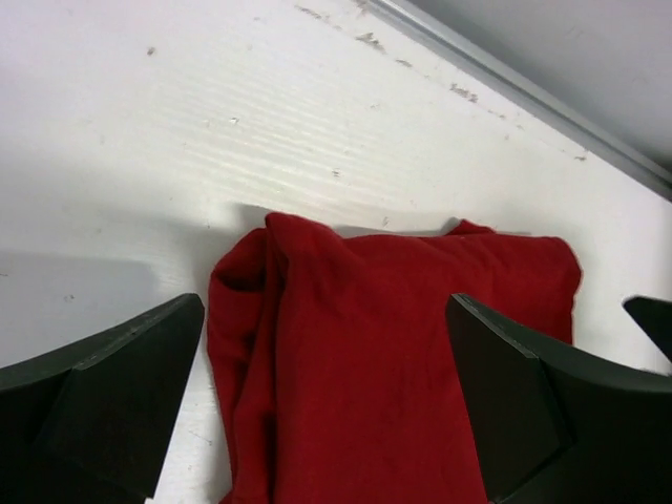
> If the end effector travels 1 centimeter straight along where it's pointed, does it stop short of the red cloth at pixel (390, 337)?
Yes.
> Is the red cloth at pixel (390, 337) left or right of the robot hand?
Right.
